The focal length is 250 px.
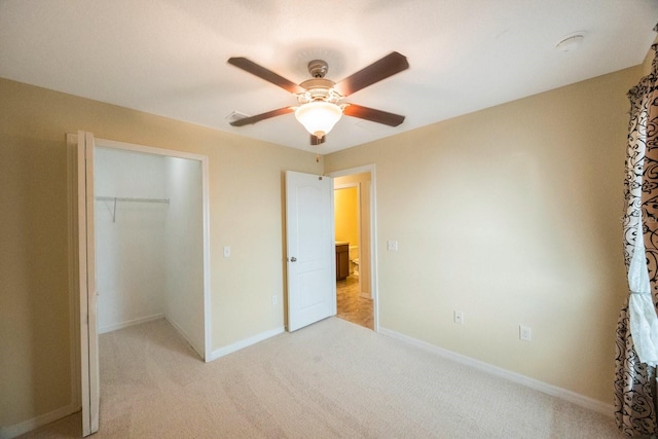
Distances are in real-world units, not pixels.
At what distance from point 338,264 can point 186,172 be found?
3.70 m

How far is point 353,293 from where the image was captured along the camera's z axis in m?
4.89

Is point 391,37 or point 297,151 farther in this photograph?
point 297,151

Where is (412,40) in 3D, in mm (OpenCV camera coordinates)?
(467, -997, 1368)

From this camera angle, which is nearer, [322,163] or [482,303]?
[482,303]

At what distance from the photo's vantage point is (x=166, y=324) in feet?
11.5

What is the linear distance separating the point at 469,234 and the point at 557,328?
96 cm

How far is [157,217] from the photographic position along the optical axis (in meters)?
3.74

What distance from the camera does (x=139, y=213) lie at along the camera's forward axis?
3.58m

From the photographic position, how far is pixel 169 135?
234 centimetres

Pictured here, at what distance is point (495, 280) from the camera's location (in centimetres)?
225

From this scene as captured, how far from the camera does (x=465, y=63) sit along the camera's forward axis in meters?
1.58

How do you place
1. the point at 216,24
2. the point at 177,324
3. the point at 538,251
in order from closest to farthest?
1. the point at 216,24
2. the point at 538,251
3. the point at 177,324

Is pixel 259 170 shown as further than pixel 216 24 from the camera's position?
Yes

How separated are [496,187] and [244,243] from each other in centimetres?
265

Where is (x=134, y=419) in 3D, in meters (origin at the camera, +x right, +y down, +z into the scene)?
(-1.43, 1.47, 1.81)

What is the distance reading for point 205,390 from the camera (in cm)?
211

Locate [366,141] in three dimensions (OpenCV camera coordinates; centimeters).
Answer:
(48, -101, 316)

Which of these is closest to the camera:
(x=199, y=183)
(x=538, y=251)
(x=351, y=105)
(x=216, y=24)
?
(x=216, y=24)

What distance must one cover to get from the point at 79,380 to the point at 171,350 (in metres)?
0.90

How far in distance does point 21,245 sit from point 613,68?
4263 millimetres

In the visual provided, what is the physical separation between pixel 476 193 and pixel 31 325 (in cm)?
372

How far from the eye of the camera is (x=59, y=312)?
186 cm
